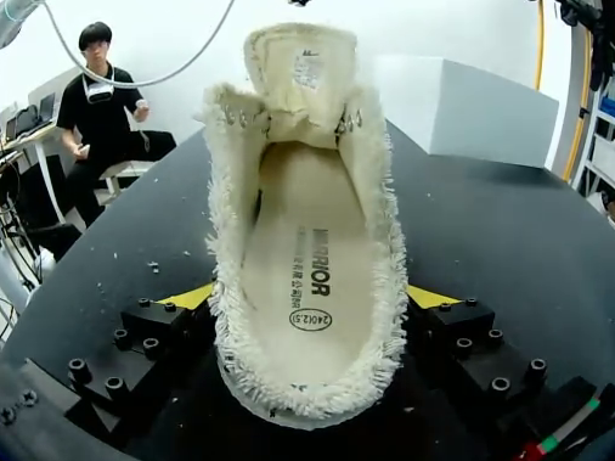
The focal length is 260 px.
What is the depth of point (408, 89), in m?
0.397
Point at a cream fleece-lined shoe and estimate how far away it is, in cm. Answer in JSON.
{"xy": [306, 302], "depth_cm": 10.4}
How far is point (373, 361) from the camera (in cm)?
6.6
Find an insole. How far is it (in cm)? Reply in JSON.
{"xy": [306, 259], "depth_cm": 12.5}
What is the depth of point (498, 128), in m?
0.316
